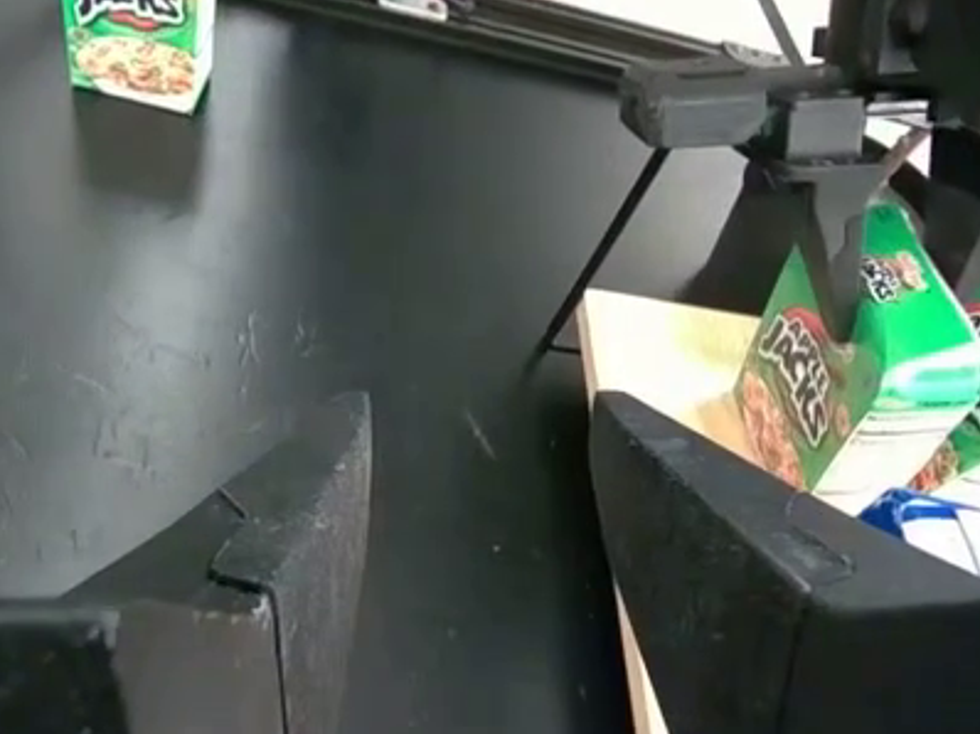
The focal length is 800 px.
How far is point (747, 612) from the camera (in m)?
0.07
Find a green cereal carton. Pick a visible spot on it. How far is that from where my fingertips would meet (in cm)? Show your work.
Where the fingertips would meet: at (503, 438), depth ≈ 10.9 cm
Green cereal carton: at (853, 405), depth ≈ 27.0 cm
Ahead = object depth - fingertip depth = 27.0 - 10.9 = 16.1 cm
Right of the fingertips ≈ 13.4 cm
Down from the fingertips ≈ 1.6 cm
Total distance = √(ahead² + right² + down²) = √(16.1² + 13.4² + 1.6²) = 21.0 cm
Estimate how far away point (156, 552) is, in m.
0.07
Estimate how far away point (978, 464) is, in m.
0.33
